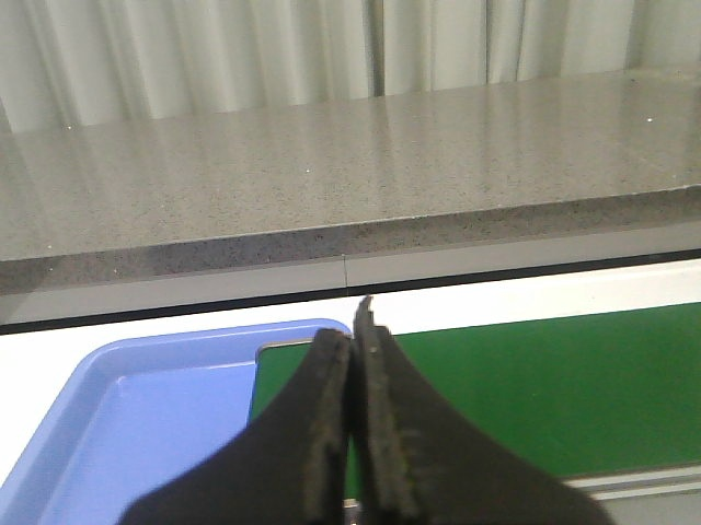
Guess how far the light blue plastic tray near (133, 416) is from the lens. (Unit: cm) Number only.
Answer: 48.6
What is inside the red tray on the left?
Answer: The tray is blue, and it looks empty.
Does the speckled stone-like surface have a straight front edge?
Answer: Yes, its front edge is straight.
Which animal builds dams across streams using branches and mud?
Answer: Beavers build dams across streams using branches and mud.
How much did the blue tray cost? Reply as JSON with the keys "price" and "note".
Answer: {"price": null, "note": "The photo doesn't show what the tray cost."}
